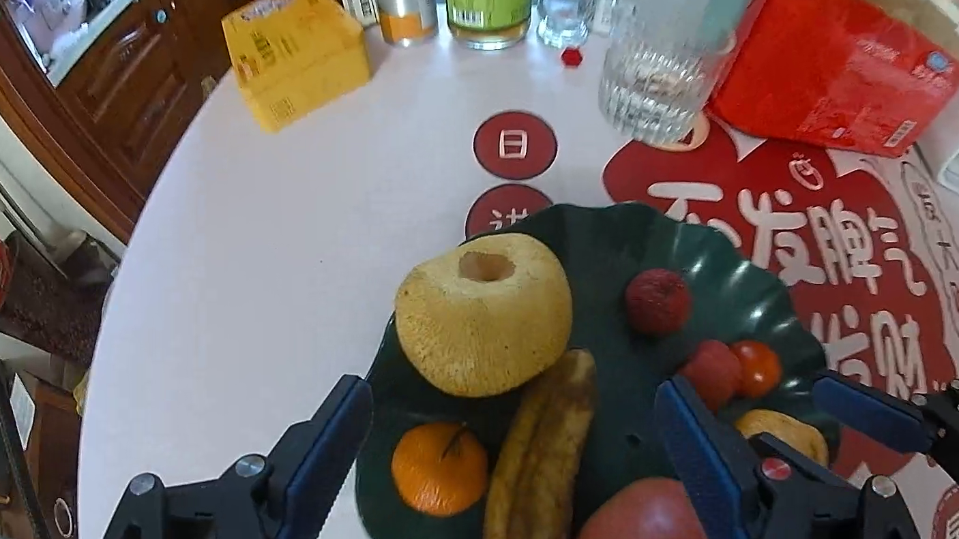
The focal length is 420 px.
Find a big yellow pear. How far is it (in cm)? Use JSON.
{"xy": [483, 330], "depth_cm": 14.3}
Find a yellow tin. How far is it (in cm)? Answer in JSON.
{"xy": [296, 51], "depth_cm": 25.3}
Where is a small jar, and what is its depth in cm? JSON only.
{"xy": [565, 3], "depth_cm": 29.1}
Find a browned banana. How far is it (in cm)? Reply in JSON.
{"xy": [538, 525], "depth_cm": 13.9}
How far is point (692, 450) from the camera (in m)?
0.084
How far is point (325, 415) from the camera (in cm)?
9.0
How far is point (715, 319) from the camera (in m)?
0.206
